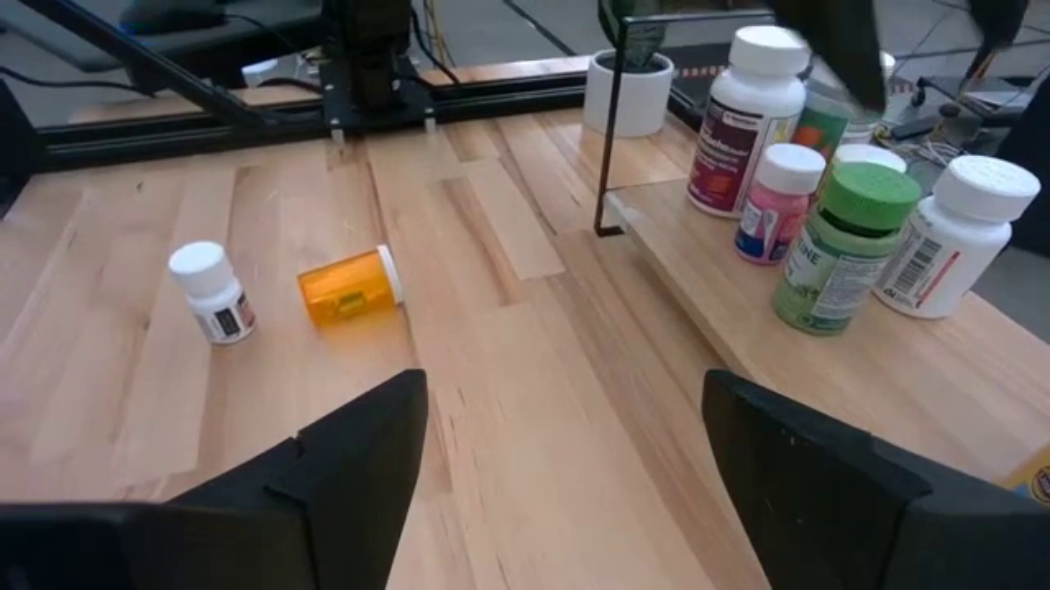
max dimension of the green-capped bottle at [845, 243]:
0.103 m
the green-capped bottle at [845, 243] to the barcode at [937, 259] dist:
0.077 m
